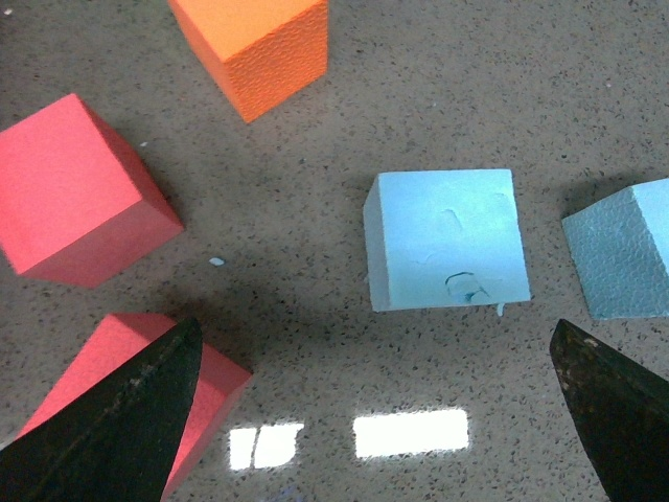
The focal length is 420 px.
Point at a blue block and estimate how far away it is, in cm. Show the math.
Position in the image: (442, 234)
Opposite edges: (442, 171), (449, 305)
Size in the image = √((449 − 442)² + (305 − 171)²) = 134 px
Real size ≈ 5.9 cm
Distance from the camera = focal length × real size ÷ size in the image = 420 × 5.9 ÷ 134 = 18.5 cm
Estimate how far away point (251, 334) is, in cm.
22.1
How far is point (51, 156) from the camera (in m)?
0.174
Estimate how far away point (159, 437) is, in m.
0.082
